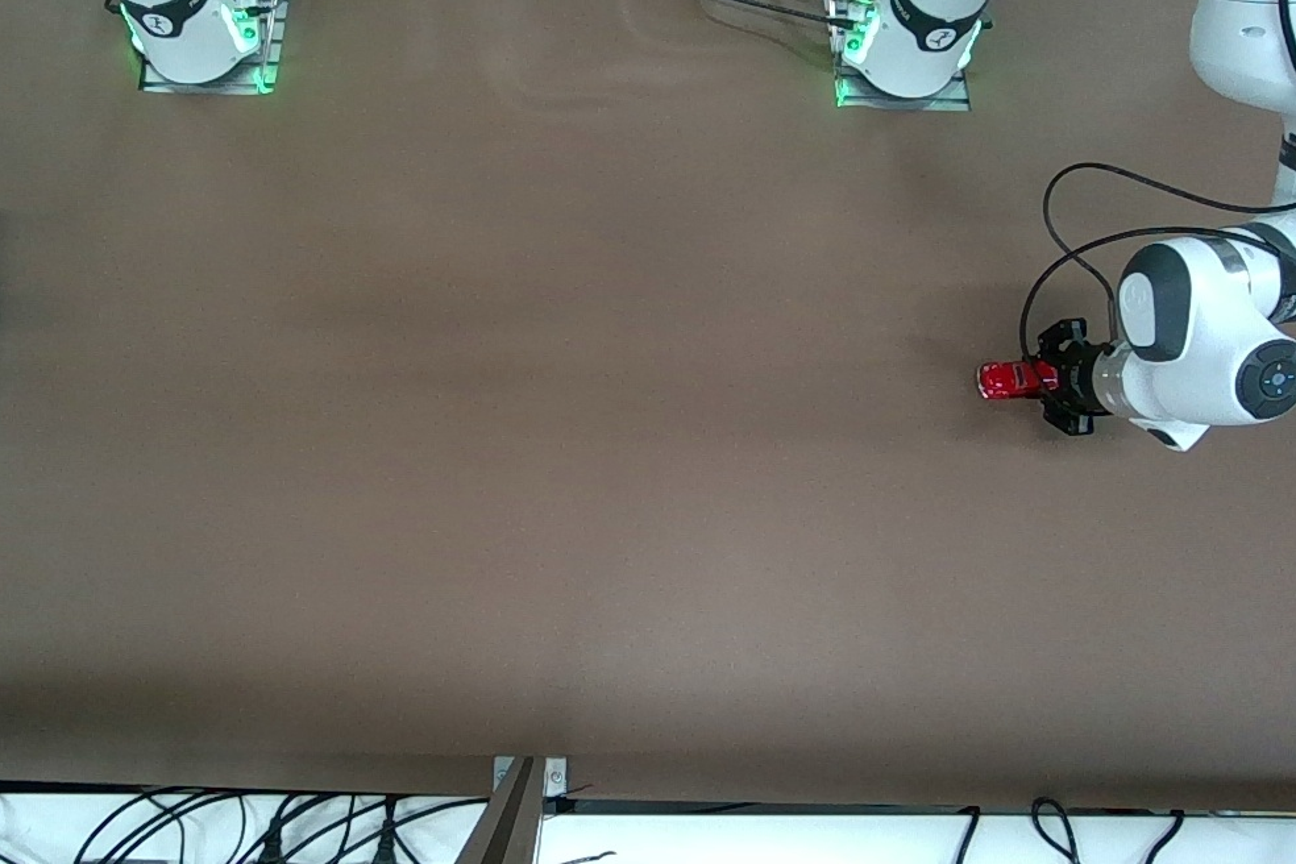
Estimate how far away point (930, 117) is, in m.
1.233
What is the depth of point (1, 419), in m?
1.092
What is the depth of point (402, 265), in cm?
116.3
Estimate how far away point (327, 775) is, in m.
0.961
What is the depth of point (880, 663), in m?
0.997
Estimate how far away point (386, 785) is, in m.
0.953
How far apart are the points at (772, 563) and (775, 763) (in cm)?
22.3
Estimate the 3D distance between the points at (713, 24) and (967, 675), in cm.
94.4
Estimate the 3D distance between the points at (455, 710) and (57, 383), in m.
0.658
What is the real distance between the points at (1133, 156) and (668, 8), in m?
0.692
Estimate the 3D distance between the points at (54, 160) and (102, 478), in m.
0.483
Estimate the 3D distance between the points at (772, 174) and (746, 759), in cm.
76.0
